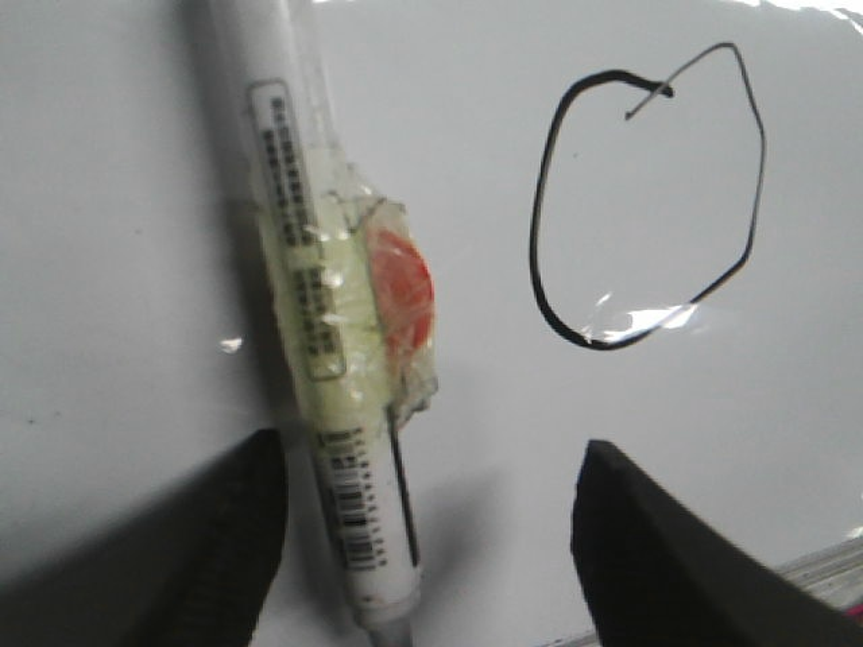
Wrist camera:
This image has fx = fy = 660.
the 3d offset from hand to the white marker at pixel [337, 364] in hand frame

0.015 m left, 0.024 m up and 0.001 m back

